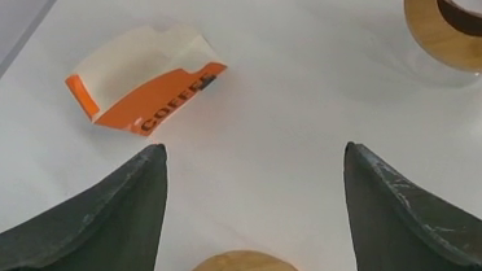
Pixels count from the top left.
- does the tool need to go right to center on the orange filter box at (148, 95)
(a) Yes
(b) No
- b
- please estimate depth for the orange filter box at (148, 95)
(a) 36.2 inches
(b) 119.6 inches
(c) 65.8 inches
(d) 19.9 inches
- d
